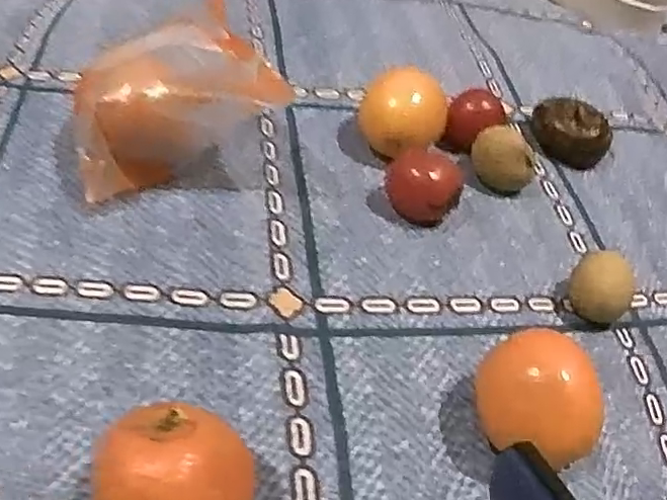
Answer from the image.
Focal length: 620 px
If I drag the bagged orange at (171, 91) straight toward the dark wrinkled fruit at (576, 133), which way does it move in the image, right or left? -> right
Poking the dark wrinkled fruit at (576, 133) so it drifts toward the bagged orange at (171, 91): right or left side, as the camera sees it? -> right
